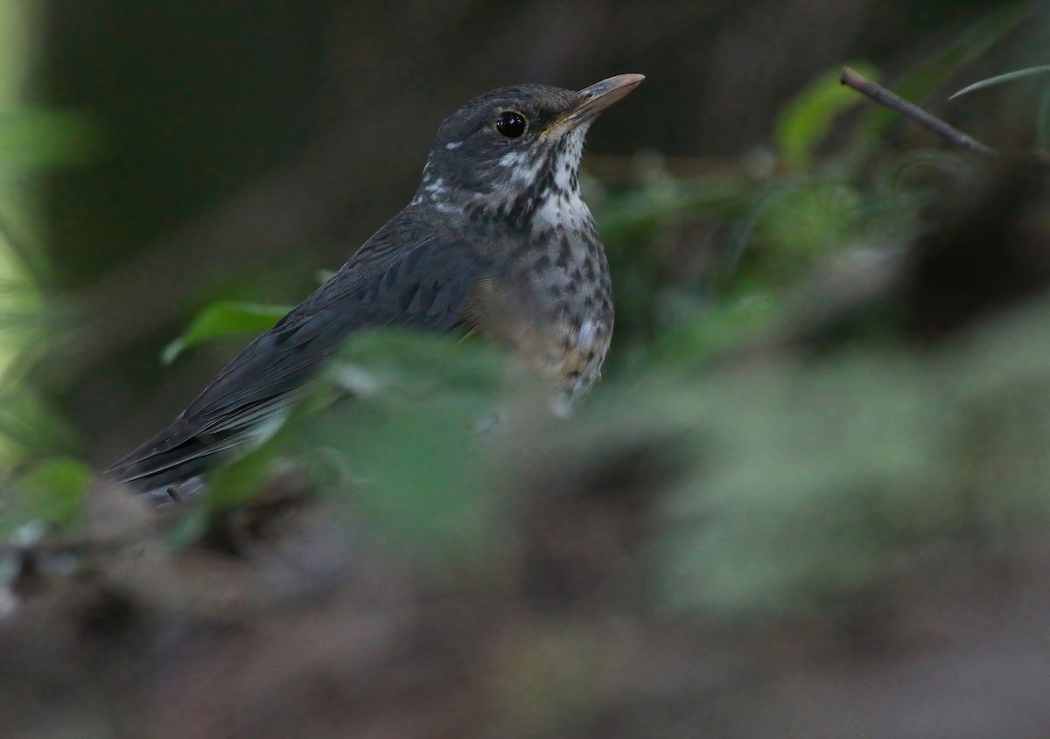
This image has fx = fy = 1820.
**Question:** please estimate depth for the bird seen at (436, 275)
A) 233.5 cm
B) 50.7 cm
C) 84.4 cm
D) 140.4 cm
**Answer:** B) 50.7 cm

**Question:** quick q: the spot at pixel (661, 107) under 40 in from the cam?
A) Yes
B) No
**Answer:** A) Yes

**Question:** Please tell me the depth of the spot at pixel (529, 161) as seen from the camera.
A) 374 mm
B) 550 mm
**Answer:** B) 550 mm

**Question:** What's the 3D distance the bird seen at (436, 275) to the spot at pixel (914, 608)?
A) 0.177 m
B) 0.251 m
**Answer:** B) 0.251 m

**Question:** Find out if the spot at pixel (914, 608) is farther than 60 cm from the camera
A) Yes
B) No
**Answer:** B) No

